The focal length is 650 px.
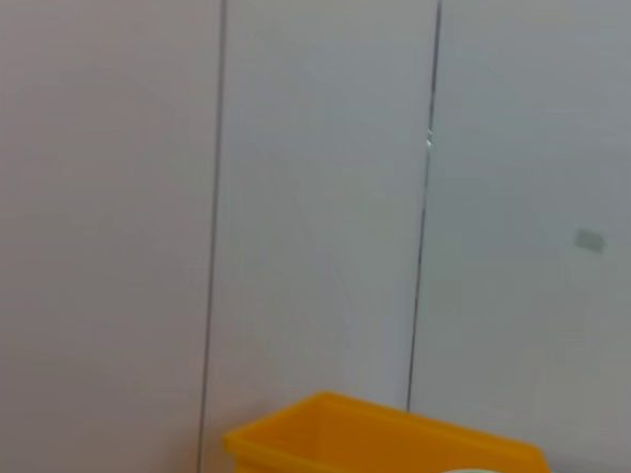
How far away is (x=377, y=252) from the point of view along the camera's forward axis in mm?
700

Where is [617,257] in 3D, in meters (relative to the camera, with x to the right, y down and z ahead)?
(0.327, 0.023, 0.714)

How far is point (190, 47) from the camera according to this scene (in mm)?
437

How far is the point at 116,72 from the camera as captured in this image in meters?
0.381

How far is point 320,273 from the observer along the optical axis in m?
0.604

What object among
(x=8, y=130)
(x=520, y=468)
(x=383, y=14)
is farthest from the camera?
(x=383, y=14)

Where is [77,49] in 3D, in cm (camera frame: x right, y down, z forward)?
(-12.9, -10.1, 35.9)

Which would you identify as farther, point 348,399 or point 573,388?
point 573,388

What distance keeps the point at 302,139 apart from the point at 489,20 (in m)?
0.327

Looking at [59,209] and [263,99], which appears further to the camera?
[263,99]

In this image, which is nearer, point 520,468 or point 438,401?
point 520,468

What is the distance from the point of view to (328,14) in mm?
566

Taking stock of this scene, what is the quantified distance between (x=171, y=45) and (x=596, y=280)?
0.532 meters

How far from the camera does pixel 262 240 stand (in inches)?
20.59

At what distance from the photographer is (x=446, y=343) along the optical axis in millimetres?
804

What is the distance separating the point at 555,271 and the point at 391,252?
18.6cm

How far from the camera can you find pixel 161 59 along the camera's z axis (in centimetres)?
41.3

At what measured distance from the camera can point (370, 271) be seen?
69.0 centimetres

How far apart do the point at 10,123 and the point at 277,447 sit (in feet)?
0.936

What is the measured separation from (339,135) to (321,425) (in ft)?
0.842

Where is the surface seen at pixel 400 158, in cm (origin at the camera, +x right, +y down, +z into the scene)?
(9.4, -8.6, 72.3)

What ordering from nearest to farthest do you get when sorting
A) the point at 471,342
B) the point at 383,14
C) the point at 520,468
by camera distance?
1. the point at 520,468
2. the point at 383,14
3. the point at 471,342

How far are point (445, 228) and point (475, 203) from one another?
0.154 feet
